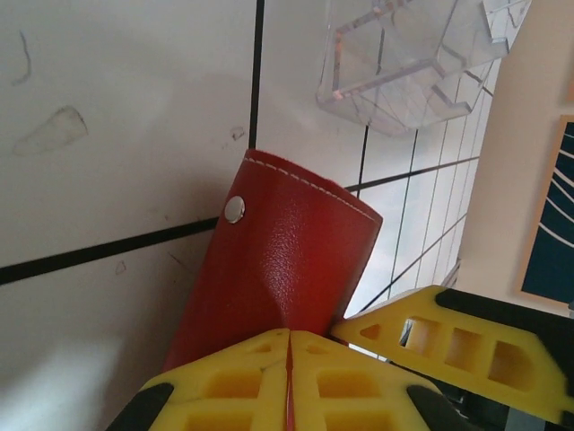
### Check if pixel x=192, y=392 is closer to camera than pixel x=354, y=300.
yes

### Quick one: depth of pixel x=325, y=135? Answer in m.
0.168m

### What's the distance from my viewpoint to pixel x=18, y=213? Answer in m.
0.073m

### Give me the range from the camera to pixel x=35, y=172. Answer in m.
0.074m

### Pixel x=170, y=58: less than 0.05m from camera?
no

### What's the distance to pixel x=147, y=49 from the camera position? Answer in m.
0.088m

